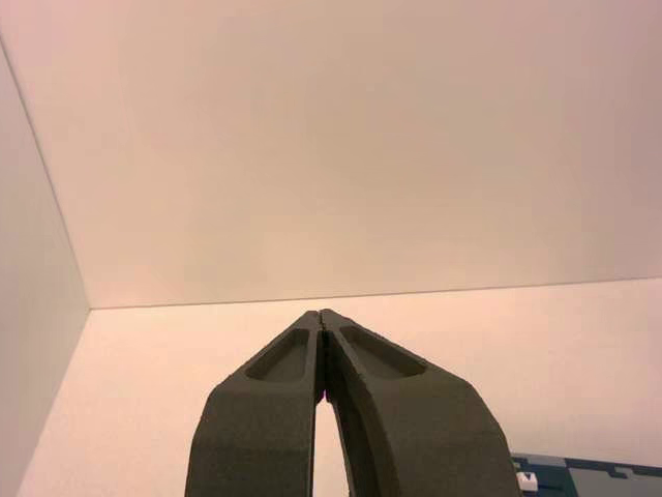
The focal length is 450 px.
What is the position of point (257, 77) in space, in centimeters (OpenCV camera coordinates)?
(-9.1, -20.8, 54.0)

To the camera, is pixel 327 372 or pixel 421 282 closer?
pixel 327 372

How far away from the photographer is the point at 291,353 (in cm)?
10.3

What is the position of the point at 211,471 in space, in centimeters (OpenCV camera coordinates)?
(-1.9, 3.5, 6.8)

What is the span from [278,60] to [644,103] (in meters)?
0.496

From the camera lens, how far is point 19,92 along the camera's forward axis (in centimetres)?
50.6

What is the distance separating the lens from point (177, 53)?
1.678 ft

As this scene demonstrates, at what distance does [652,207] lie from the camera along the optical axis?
2.442ft

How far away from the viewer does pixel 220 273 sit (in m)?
0.692

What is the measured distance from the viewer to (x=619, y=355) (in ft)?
2.251

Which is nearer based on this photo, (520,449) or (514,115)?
(520,449)

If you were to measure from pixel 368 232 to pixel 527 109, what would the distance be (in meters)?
0.268

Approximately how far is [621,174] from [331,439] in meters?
0.569

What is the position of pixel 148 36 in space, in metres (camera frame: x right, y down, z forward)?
(-0.209, -0.243, 0.497)

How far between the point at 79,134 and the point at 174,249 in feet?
0.667

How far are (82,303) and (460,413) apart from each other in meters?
0.712

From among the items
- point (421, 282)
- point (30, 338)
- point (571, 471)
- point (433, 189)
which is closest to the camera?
point (571, 471)

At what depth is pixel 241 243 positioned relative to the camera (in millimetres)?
667

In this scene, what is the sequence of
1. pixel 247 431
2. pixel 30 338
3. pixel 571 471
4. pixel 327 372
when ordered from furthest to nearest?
pixel 30 338
pixel 571 471
pixel 327 372
pixel 247 431

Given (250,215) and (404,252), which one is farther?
(404,252)

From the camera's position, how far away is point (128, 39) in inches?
19.49

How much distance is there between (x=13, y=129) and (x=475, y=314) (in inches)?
27.32

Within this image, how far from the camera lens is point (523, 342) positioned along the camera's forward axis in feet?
2.283
